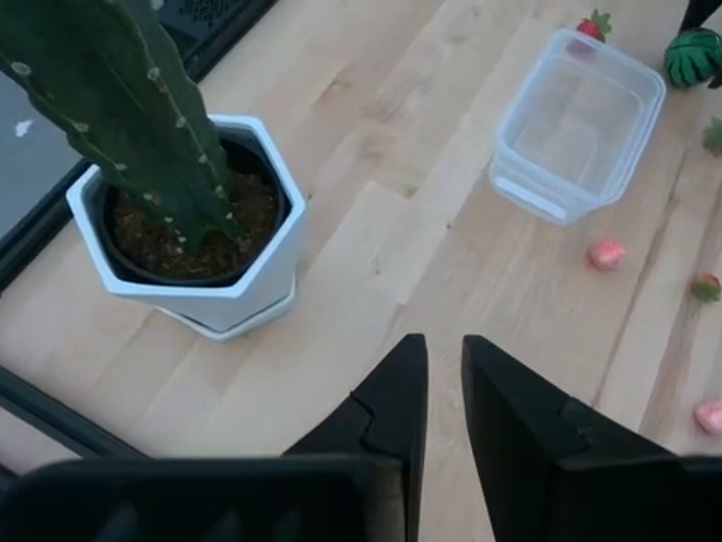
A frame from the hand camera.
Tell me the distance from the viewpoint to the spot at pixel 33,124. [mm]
Approx. 1432 millimeters.
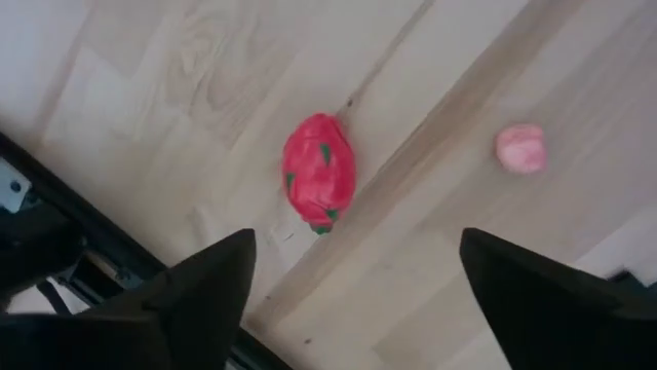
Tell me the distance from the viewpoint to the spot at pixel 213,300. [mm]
Approx. 78 millimeters.
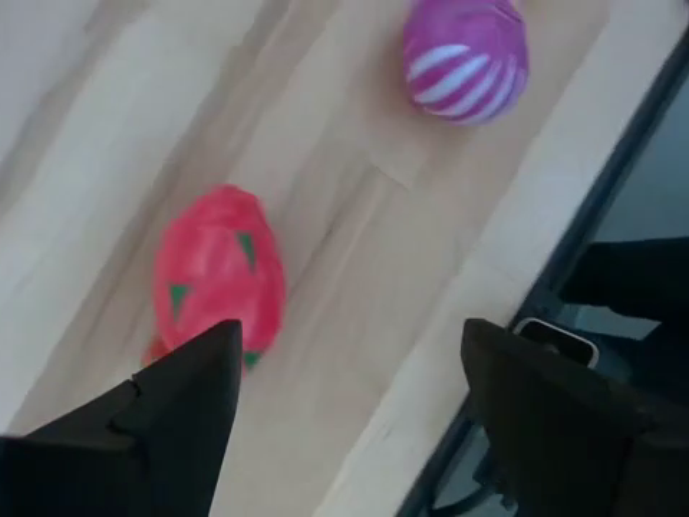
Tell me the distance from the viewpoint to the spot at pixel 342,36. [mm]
Approx. 191 millimeters.
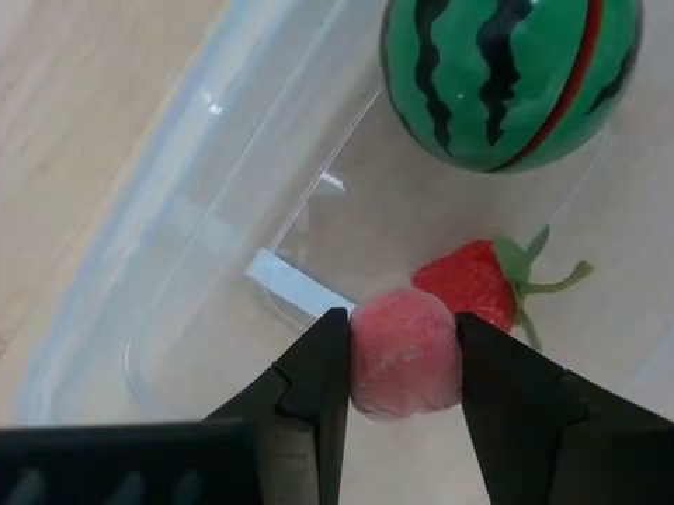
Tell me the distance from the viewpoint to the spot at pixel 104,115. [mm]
Approx. 154 millimeters.
